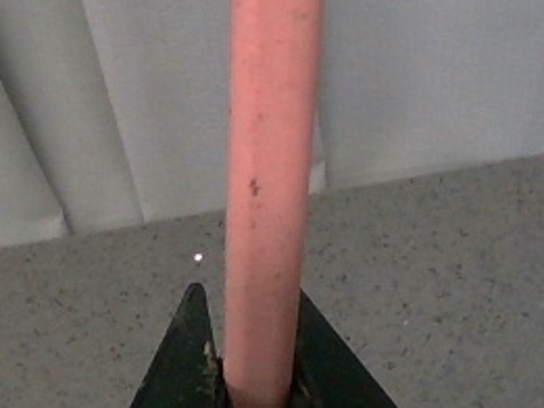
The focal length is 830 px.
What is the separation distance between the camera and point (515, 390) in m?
0.37

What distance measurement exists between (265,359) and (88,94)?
0.33 meters

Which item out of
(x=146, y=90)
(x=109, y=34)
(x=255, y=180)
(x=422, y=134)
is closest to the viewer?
(x=255, y=180)

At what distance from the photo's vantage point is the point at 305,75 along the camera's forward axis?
67mm

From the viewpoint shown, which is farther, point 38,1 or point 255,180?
point 38,1

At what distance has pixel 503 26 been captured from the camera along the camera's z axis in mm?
388

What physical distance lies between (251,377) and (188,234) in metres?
0.36

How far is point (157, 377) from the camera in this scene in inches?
3.23

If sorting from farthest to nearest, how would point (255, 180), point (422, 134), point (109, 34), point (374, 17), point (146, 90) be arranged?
1. point (422, 134)
2. point (374, 17)
3. point (146, 90)
4. point (109, 34)
5. point (255, 180)

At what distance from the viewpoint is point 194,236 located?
1.442ft

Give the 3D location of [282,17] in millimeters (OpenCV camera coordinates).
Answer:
(1, -14, 64)

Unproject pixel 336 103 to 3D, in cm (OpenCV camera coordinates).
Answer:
(3.2, -5.2, 43.0)

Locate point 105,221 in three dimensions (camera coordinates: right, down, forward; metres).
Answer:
(-0.092, 0.010, 0.456)

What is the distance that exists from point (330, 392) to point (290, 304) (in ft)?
0.03

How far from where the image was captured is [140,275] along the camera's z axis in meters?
0.43

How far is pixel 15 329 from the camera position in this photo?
41.3 centimetres

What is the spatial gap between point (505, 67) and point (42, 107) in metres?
0.22

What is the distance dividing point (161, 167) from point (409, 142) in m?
0.13

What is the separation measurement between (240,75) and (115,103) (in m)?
0.31

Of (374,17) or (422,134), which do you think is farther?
(422,134)

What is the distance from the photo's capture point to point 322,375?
8.5 centimetres

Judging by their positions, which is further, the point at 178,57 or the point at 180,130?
the point at 180,130

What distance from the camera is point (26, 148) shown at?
1.329 ft
